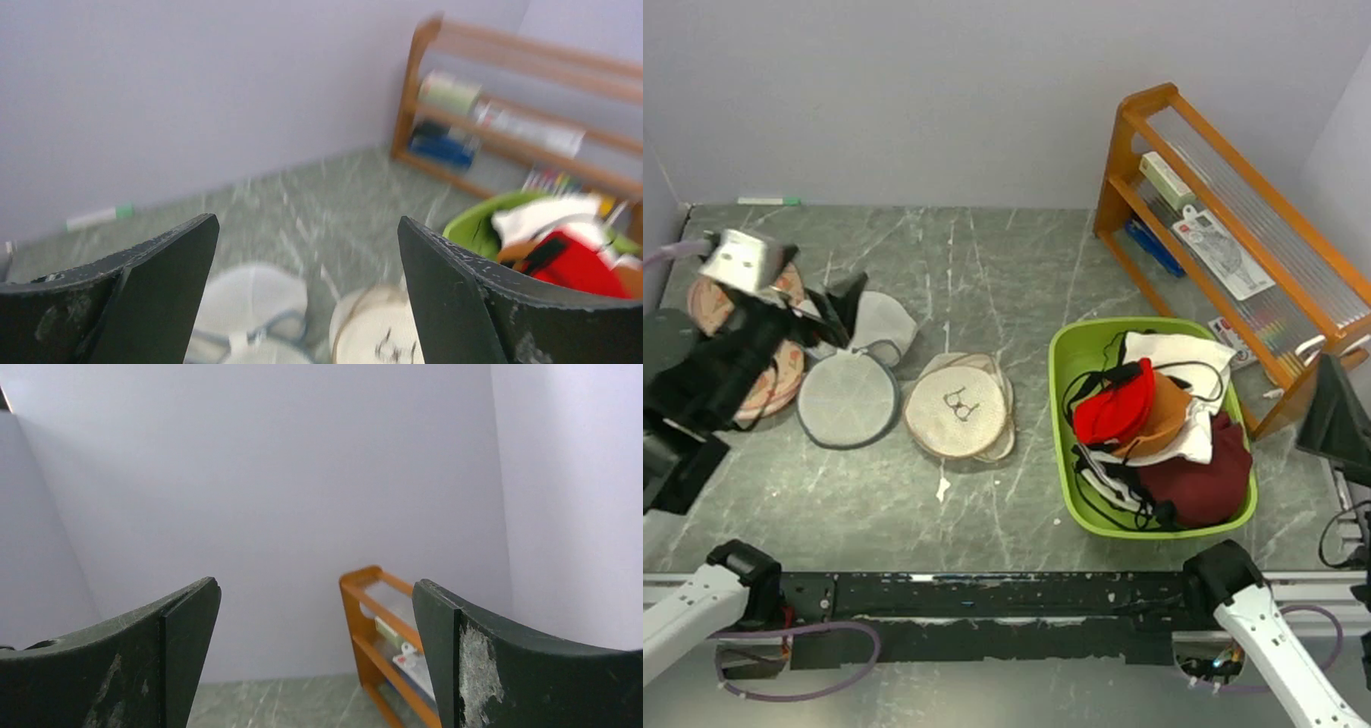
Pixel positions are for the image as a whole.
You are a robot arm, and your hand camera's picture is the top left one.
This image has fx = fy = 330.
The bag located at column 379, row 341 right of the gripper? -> yes
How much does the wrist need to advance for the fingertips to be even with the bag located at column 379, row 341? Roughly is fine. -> 3 cm
